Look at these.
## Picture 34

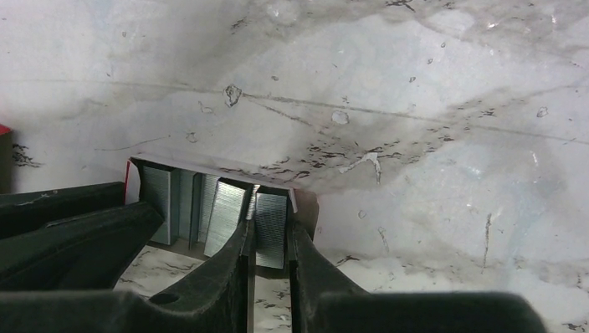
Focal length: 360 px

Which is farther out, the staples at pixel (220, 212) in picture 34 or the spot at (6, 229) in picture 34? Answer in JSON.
{"result": "staples at pixel (220, 212) in picture 34"}

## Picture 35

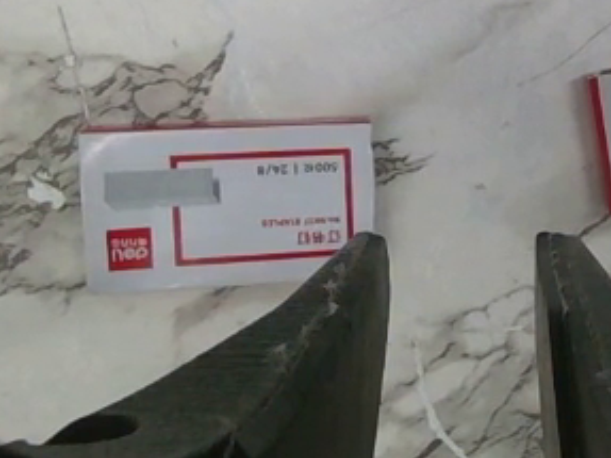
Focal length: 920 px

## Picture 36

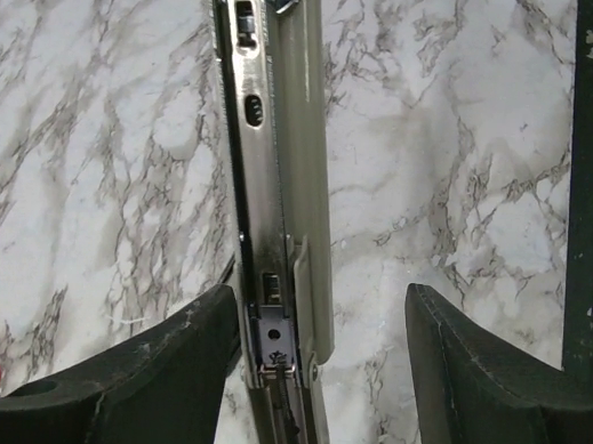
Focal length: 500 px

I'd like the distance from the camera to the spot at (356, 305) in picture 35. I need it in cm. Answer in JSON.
{"result_cm": 11.3}

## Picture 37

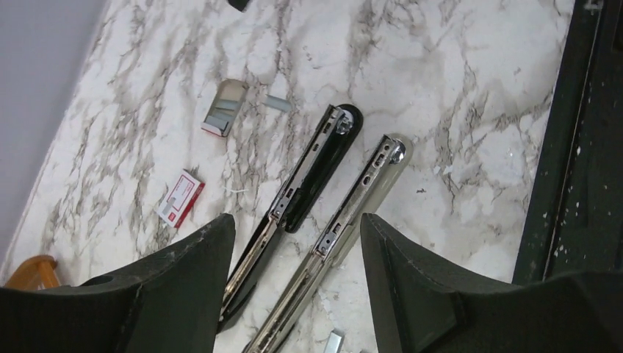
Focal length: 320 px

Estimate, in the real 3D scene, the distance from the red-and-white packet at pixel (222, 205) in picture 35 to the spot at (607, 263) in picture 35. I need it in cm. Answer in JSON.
{"result_cm": 10.5}

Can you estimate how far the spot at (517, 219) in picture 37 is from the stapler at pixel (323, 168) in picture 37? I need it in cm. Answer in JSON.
{"result_cm": 18.9}

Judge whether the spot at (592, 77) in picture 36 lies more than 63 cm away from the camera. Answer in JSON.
{"result": false}

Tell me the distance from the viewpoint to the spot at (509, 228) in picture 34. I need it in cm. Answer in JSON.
{"result_cm": 13.5}

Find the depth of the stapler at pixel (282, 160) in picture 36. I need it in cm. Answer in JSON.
{"result_cm": 15.4}

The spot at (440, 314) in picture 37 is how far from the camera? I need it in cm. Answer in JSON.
{"result_cm": 6.0}

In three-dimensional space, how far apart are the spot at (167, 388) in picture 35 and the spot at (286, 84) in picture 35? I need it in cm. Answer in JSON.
{"result_cm": 15.6}

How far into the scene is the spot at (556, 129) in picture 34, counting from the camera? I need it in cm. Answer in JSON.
{"result_cm": 12.2}

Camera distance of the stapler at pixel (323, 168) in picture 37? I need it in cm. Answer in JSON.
{"result_cm": 34.4}

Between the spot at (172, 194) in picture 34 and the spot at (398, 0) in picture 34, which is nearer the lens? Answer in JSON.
{"result": "spot at (398, 0) in picture 34"}

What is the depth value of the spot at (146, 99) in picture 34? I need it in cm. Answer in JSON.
{"result_cm": 14.5}

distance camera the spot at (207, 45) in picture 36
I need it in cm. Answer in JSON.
{"result_cm": 49.8}

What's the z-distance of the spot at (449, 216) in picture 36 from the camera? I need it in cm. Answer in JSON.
{"result_cm": 34.2}

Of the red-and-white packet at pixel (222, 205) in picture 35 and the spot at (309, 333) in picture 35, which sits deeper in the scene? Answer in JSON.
{"result": "red-and-white packet at pixel (222, 205) in picture 35"}

